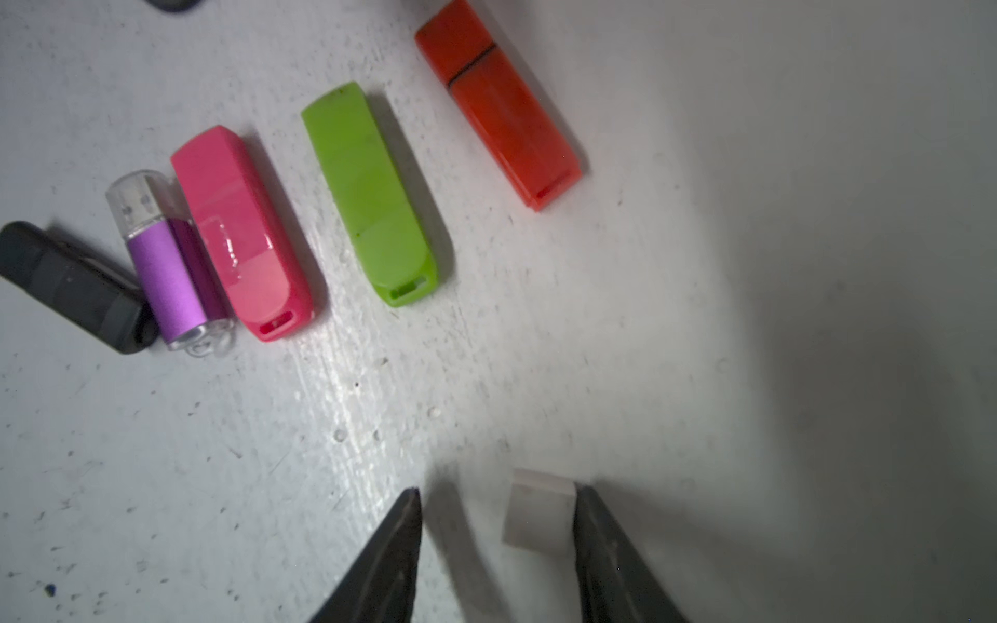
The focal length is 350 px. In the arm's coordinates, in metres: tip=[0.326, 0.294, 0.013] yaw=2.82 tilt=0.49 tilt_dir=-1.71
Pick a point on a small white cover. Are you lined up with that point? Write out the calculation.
Small white cover: at (539, 513)
Spot straight below the gripper: (498, 502)
Gap right in the picture ≈ 0.012 m
Gap up in the picture ≈ -0.001 m
Picture right, in the arm's axes = (cos(yaw), sin(yaw)) = (cos(2.82), sin(2.82)) = (-0.949, 0.316)
Picture up, in the arm's axes = (-sin(yaw), cos(yaw)) = (-0.316, -0.949)
Move = gap right · picture right + gap up · picture up = 0.012 · (-0.949, 0.316) + (-0.001) · (-0.316, -0.949) = (-0.011, 0.005) m
New position = tip + move = (0.326, 0.294) + (-0.011, 0.005) = (0.315, 0.299) m
Distance to move = √((-0.011)² + 0.005²) = 0.012 m
Lined up (within 0.02 m)? 0.012 < 0.02, so yes
